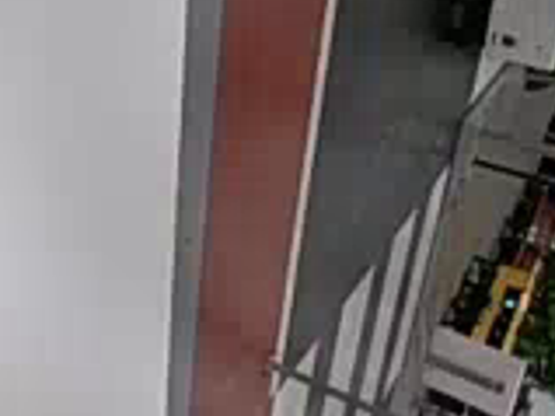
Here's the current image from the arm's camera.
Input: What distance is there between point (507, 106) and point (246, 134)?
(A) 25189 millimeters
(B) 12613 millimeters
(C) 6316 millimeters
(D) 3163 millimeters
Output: C
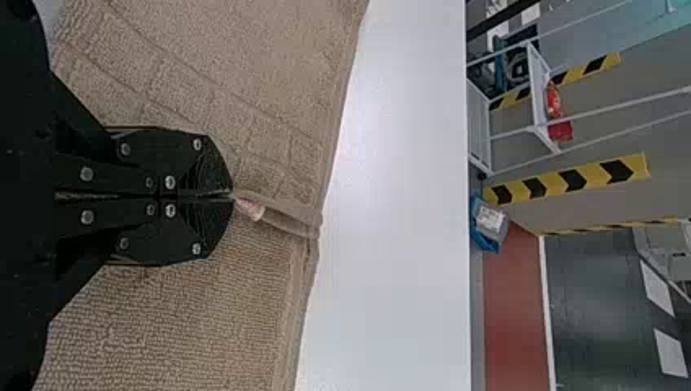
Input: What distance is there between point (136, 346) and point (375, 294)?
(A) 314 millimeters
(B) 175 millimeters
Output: B
